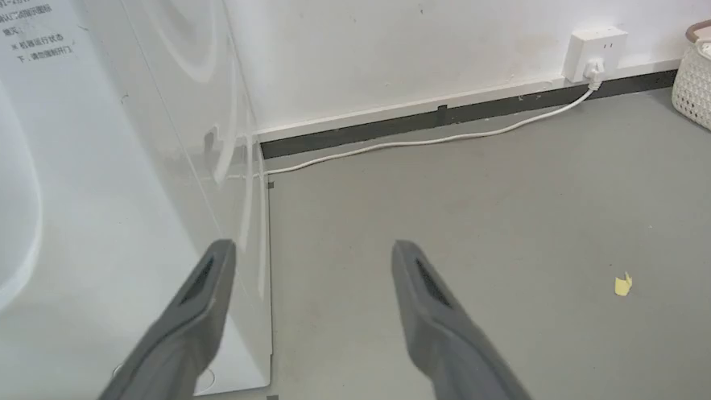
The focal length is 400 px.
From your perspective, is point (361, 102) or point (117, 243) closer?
point (117, 243)

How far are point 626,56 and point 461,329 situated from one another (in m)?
1.005

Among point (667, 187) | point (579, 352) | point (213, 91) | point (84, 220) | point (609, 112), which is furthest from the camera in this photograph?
point (609, 112)

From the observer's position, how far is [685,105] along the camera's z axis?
2.804 feet

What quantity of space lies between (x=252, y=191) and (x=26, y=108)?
39.9 cm

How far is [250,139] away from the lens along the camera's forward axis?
2.270 feet

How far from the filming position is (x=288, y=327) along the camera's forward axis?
56.4 cm

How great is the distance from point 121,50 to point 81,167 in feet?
0.255

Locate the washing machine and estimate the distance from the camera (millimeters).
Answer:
(94, 184), 239 millimeters

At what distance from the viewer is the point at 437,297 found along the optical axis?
0.091 metres

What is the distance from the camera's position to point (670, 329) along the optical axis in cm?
53.3

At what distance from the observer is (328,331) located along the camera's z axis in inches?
21.96

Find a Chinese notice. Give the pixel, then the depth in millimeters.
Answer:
(22, 10), 173 millimeters

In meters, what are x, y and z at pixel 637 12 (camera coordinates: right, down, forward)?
(0.528, -0.353, 0.826)

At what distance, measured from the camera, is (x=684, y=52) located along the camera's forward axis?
0.902 m

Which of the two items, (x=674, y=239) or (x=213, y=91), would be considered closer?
(x=213, y=91)

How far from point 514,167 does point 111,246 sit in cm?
70.2

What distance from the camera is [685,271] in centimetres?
59.6

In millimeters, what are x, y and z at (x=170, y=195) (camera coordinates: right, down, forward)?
(-127, -4, 258)
